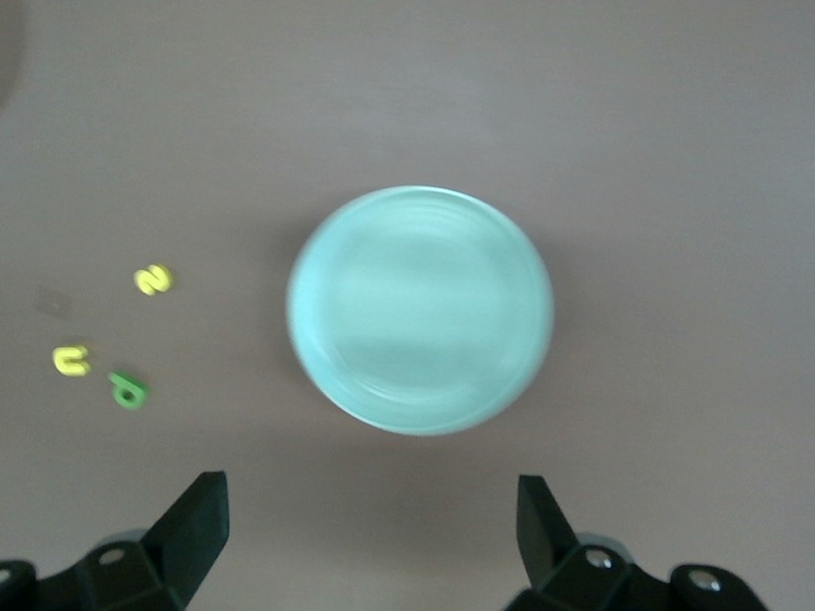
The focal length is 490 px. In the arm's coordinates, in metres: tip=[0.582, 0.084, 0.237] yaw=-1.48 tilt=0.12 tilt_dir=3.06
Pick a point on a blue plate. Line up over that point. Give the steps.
Blue plate: pixel (420, 304)
Going straight down, the gripper lands at: (400, 310)
Gap right in the picture ≈ 0.017 m
Gap up in the picture ≈ 0.006 m
Picture right, in the arm's axes = (cos(yaw), sin(yaw)) = (cos(-1.48), sin(-1.48)) = (0.091, -0.996)
Picture up, in the arm's axes = (-sin(yaw), cos(yaw)) = (0.996, 0.091)
Move = gap right · picture right + gap up · picture up = 0.017 · (0.091, -0.996) + 0.006 · (0.996, 0.091) = (0.008, -0.016) m
Target = tip + move = (0.582, 0.084) + (0.008, -0.016) = (0.590, 0.068) m
Length of the move = √(0.008² + (-0.016)²) = 0.018 m
Already lined up (within 0.02 m)? 0.018 < 0.02, so yes
